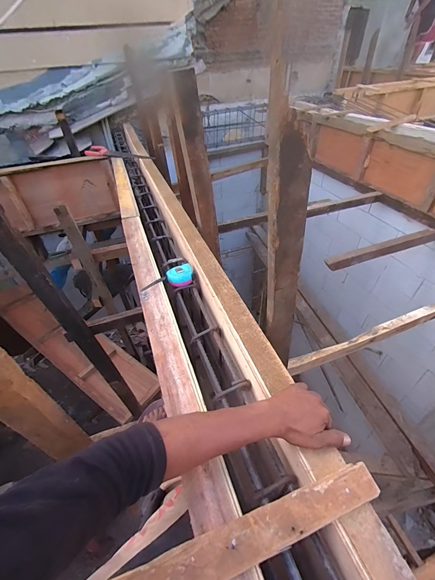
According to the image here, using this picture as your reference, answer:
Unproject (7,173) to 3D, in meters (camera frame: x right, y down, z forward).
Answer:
(-1.137, -0.628, 1.447)

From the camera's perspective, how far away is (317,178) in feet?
7.803

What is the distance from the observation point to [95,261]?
5.326 feet

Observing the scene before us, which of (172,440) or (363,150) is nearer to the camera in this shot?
(172,440)

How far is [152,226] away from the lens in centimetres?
107.5

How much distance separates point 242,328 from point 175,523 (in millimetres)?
356

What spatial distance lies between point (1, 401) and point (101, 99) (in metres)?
2.444

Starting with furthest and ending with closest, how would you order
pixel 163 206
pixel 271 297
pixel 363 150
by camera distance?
pixel 363 150, pixel 163 206, pixel 271 297

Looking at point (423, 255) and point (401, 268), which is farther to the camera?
point (401, 268)

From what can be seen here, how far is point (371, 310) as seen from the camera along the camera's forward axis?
7.284 feet

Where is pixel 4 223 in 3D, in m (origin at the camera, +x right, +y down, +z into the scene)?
(-0.615, -0.193, 0.774)

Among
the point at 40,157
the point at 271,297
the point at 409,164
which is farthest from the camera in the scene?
the point at 40,157

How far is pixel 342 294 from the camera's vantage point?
98.30 inches

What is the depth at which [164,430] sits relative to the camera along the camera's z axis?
33.9cm

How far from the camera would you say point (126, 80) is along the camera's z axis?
7.240 ft

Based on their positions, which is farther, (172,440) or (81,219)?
(81,219)

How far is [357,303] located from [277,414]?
2.259 m

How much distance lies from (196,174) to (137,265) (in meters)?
0.348

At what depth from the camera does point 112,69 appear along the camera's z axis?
2.138 m

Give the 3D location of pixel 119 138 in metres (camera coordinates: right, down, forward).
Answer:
(-0.837, -1.303, 2.296)

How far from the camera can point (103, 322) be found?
1.177 m

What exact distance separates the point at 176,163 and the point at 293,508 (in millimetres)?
1453

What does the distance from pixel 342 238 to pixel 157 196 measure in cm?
180.8
